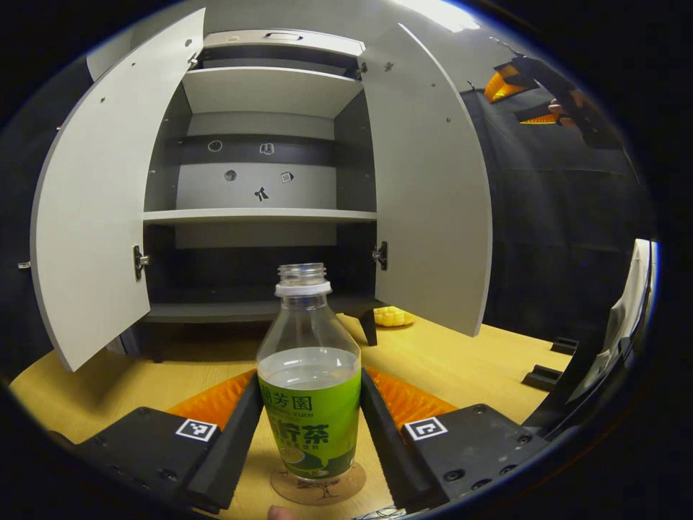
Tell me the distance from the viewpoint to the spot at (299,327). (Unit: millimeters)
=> 112 millimeters
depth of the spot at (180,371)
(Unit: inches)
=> 12.0 inches
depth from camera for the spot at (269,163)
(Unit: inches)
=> 24.4 inches
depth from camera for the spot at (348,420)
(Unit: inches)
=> 4.2 inches
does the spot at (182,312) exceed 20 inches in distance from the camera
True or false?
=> false
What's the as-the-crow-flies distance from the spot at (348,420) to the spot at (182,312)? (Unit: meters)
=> 0.371 meters
